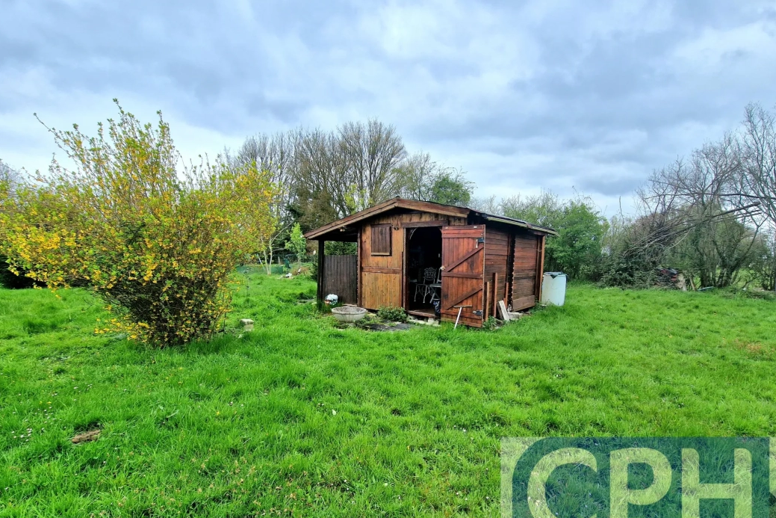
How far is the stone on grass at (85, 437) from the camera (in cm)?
254.5
